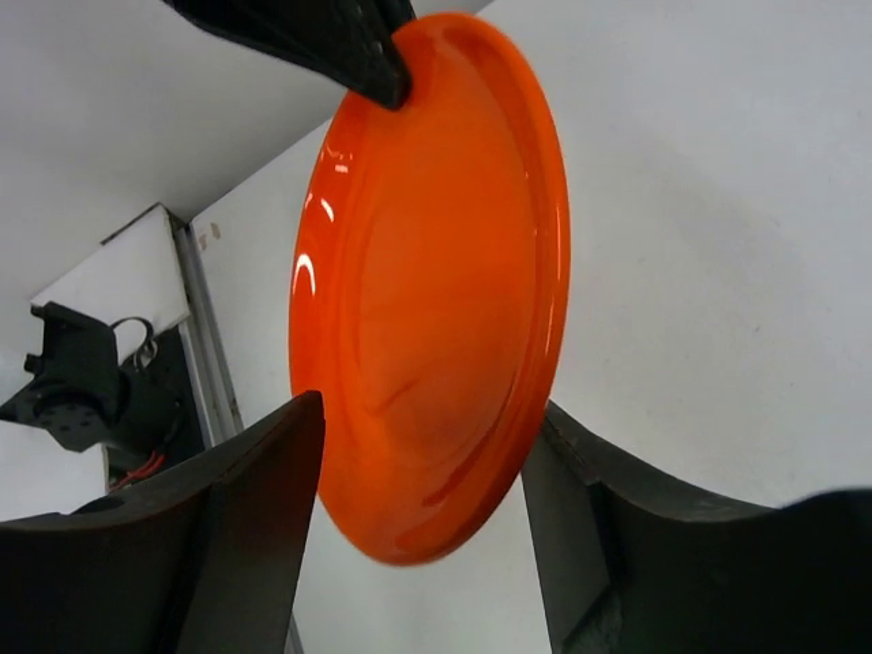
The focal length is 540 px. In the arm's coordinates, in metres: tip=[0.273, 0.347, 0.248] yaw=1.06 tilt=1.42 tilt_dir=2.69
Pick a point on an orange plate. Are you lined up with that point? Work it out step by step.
Orange plate: pixel (431, 258)
Spot straight below the gripper: (419, 400)
Gap right in the picture ≈ 0.013 m
Gap up in the picture ≈ 0.029 m
Picture right, in the arm's axes = (cos(yaw), sin(yaw)) = (cos(1.06), sin(1.06)) = (0.489, 0.872)
Picture up, in the arm's axes = (-sin(yaw), cos(yaw)) = (-0.872, 0.489)
Move = gap right × picture right + gap up × picture up = 0.013 × (0.489, 0.872) + 0.029 × (-0.872, 0.489) = (-0.019, 0.026) m
New position = tip + move = (0.273, 0.347) + (-0.019, 0.026) = (0.254, 0.373) m
Distance to move = √((-0.019)² + 0.026²) = 0.032 m
Lined up (within 0.02 m)? 0.032 ≥ 0.02, so no
